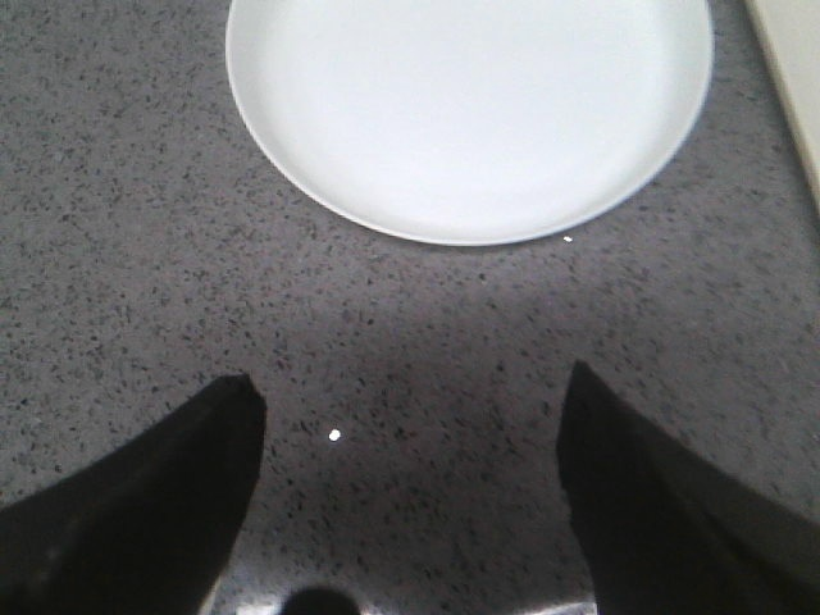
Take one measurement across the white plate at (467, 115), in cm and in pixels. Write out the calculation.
Real size: about 16.2 cm
Opposite edges: (245, 123), (693, 123)
Size in the image = 693 - 245 = 448 px
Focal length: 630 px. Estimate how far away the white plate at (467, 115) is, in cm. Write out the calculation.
Depth = focal length * real size / size in the image = 630 * 16.2 / 448 = 22.8 cm
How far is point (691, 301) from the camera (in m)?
0.22
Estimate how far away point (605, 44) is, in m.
0.26
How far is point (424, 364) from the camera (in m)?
0.22
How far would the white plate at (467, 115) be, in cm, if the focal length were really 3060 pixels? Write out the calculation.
Depth = focal length * real size / size in the image = 3060 * 16.2 / 448 = 110.7 cm
